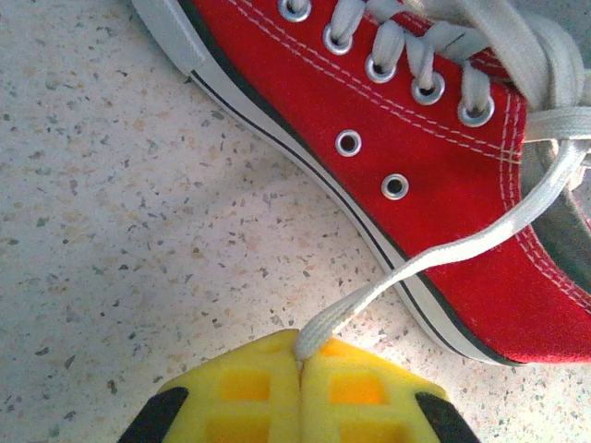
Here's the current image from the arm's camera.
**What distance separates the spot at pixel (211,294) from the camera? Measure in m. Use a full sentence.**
The depth of the spot at pixel (211,294) is 0.123 meters.

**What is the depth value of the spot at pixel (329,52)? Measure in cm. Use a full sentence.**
Measured from the camera, the spot at pixel (329,52) is 10.7 centimeters away.

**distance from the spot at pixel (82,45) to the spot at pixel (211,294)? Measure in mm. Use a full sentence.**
Going straight from the spot at pixel (82,45) to the spot at pixel (211,294) covers 94 millimeters.

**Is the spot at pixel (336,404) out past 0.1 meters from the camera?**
Nope.

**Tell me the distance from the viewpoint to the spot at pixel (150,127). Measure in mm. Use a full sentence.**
From the viewpoint of this photo, the spot at pixel (150,127) is 124 millimeters away.

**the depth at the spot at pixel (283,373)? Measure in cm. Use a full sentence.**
The range from the camera to the spot at pixel (283,373) is 6.9 centimeters.

